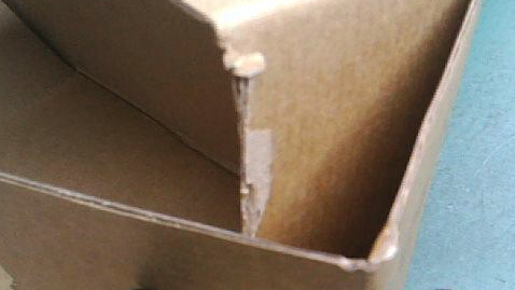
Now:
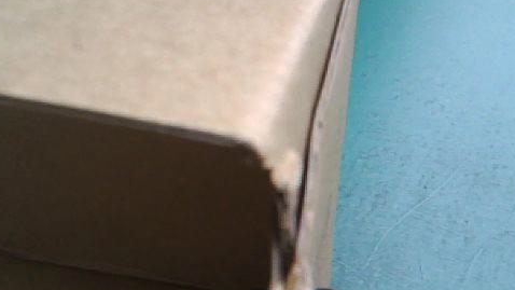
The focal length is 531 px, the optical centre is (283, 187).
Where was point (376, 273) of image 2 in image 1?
[483, 183]
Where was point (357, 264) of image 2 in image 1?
[465, 175]
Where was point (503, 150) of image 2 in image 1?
out of view
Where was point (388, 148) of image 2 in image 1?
[503, 74]
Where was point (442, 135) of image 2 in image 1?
out of view
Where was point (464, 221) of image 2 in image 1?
out of view
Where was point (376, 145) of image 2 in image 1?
[492, 70]
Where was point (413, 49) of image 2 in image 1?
out of view
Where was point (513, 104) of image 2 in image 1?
out of view
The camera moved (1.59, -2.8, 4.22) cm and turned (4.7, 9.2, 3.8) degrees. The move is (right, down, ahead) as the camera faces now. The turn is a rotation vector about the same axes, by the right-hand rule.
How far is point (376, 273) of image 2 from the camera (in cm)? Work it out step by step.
Same point in image 1: (483, 183)
Lens distortion: small
Without the rotation = (483, 183) rotated by (-4.7, -9.2, -3.8) degrees = (391, 216)
Parallax in y = 216 - 273 = -57 px
Pixels from centre = 216 - 187 = 29 px
Depth = (focal length * move down - pixels from centre * move ahead) / parallax = (531 * (-2.8) - 29 * 4.22) / (-57) = (-1486.8 - 122.38) / (-57) = -1609.18 / (-57) = 28.2 cm
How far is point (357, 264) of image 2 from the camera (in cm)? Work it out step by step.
Same point in image 1: (465, 175)
Lens distortion: small
Without the rotation = (465, 175) rotated by (-4.7, -9.2, -3.8) degrees = (374, 209)
Parallax in y = 209 - 264 = -55 px
Pixels from centre = 209 - 187 = 22 px
Depth = (focal length * move down - pixels from centre * move ahead) / parallax = (531 * (-2.8) - 22 * 4.22) / (-55) = (-1486.8 - 92.84) / (-55) = -1579.64 / (-55) = 28.7 cm
